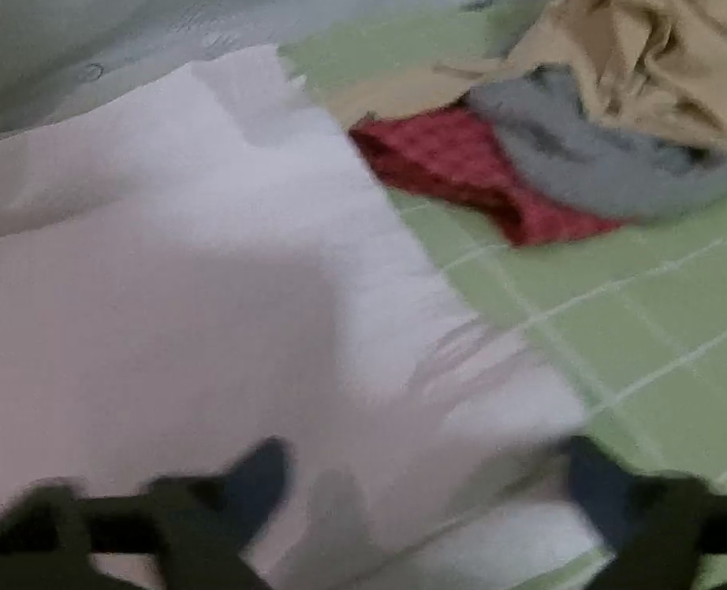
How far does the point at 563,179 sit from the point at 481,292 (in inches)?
2.85

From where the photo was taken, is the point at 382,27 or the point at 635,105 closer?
the point at 635,105

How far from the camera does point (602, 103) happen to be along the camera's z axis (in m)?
0.293

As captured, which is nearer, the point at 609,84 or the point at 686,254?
the point at 686,254

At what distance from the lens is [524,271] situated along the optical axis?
9.23 inches

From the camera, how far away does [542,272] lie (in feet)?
0.765

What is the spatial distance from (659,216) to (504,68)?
14.0 cm

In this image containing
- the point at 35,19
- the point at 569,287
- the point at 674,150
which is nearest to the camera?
the point at 569,287

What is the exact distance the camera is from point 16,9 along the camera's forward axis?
38.3cm

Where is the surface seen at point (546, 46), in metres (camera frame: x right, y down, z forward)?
(0.109, -0.155, 0.327)

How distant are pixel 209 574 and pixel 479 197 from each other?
220mm

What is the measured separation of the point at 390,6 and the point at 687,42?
0.336 metres

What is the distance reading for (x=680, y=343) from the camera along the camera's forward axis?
0.642ft

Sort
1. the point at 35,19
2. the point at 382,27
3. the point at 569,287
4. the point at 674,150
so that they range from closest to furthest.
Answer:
1. the point at 569,287
2. the point at 674,150
3. the point at 35,19
4. the point at 382,27

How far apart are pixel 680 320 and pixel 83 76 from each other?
494 millimetres

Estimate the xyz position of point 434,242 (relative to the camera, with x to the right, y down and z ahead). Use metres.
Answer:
(0.031, -0.023, 0.254)

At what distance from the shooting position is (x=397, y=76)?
15.07 inches

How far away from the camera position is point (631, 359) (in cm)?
19.4

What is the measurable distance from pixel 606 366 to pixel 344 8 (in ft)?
1.462

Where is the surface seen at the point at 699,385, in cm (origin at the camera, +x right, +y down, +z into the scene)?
(11.7, 3.2, 18.1)

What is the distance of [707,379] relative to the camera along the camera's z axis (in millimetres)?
182

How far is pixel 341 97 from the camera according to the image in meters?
0.368

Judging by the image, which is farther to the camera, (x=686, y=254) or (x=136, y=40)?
(x=136, y=40)
